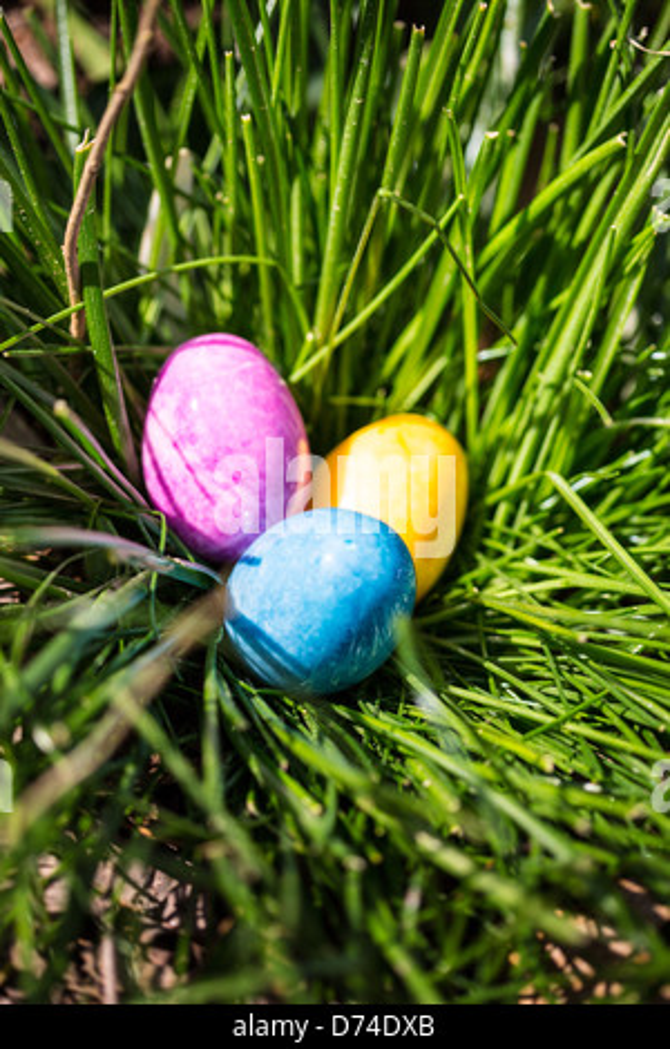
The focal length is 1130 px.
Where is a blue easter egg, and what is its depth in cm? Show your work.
Pixel: (320, 601)
Endpoints: (246, 666), (396, 532)
Span in the image = sqrt((396 - 246)**2 + (666 - 532)**2) = 201 px
True span ~ 4.5 cm
Depth = focal length * true span / span in the image = 1130 * 4.5 / 201 = 25.3 cm
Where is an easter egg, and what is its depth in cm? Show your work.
Pixel: (222, 445)
Endpoints: (217, 335), (228, 559)
Span in the image = sqrt((228 - 217)**2 + (559 - 335)**2) = 224 px
True span ~ 5.4 cm
Depth = focal length * true span / span in the image = 1130 * 5.4 / 224 = 27.2 cm
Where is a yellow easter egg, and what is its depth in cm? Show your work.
Pixel: (403, 485)
Endpoints: (351, 434), (454, 545)
Span in the image = sqrt((454 - 351)**2 + (545 - 434)**2) = 151 px
True span ~ 3.8 cm
Depth = focal length * true span / span in the image = 1130 * 3.8 / 151 = 28.4 cm
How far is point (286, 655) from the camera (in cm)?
25.5
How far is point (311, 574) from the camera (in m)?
0.254
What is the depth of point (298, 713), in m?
0.262
